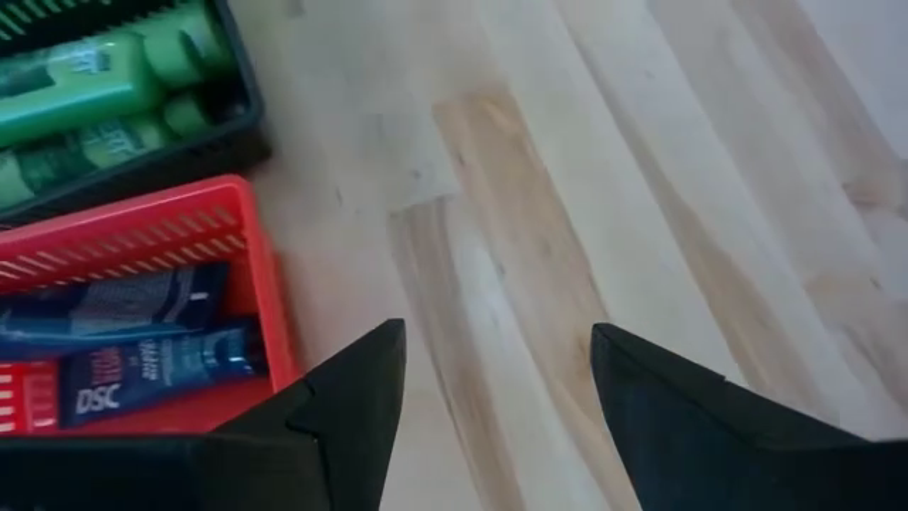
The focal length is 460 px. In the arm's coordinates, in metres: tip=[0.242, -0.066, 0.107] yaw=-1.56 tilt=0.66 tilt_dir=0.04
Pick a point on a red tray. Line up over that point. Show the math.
Red tray: pixel (213, 243)
Spot straight below the gripper: (485, 374)
Error right in the picture: about -0.124 m
Error up in the picture: about 0.056 m
Picture right, in the arm's axes = (cos(yaw), sin(yaw)) = (cos(-1.56), sin(-1.56)) = (0.011, -1.000)
Picture up, in the arm's axes = (-sin(yaw), cos(yaw)) = (1.000, 0.011)
Move = error right * picture right + error up * picture up = -0.124 * (0.011, -1.000) + 0.056 * (1.000, 0.011) = (0.055, 0.125) m
New position = tip + move = (0.242, -0.066) + (0.055, 0.125) = (0.297, 0.059) m
Distance to move = sqrt(0.055^2 + 0.125^2) = 0.137 m
Already lined up (within 0.02 m)? 0.137 >= 0.02, so no
